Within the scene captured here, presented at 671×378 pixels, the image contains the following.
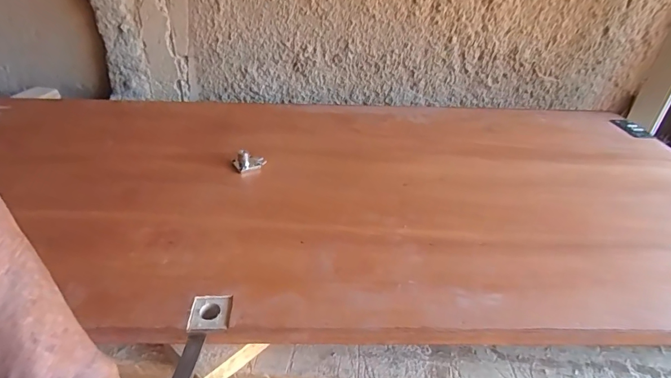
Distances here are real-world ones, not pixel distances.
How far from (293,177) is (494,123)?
466 mm

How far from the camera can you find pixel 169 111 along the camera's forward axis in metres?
0.82

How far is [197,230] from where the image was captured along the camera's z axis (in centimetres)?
52.0

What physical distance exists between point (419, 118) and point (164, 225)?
569 mm

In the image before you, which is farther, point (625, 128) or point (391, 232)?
point (625, 128)

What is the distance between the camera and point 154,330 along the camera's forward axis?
1.301 ft

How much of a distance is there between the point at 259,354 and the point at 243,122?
0.48 meters

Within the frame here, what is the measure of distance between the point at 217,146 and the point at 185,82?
360mm

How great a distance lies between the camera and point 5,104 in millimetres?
801

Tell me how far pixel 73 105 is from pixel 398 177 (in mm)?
726

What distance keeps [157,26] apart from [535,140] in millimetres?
867

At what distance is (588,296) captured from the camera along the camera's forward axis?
18.25 inches

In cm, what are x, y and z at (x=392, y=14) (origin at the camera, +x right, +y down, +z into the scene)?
(13.1, -40.4, 90.2)

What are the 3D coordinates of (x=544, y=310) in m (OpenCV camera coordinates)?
(0.230, 0.133, 0.440)

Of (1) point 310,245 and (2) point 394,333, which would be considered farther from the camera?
(1) point 310,245

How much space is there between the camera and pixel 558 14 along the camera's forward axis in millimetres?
905

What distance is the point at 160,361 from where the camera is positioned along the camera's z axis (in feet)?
1.39

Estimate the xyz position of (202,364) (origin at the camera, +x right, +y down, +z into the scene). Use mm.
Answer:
(-135, 177, 393)

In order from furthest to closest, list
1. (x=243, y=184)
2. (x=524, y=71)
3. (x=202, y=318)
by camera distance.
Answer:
1. (x=524, y=71)
2. (x=243, y=184)
3. (x=202, y=318)

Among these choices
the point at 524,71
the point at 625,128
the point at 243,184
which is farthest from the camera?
the point at 524,71

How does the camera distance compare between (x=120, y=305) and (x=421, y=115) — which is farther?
(x=421, y=115)

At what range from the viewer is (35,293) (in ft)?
0.92

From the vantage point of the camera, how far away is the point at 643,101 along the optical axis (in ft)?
3.26
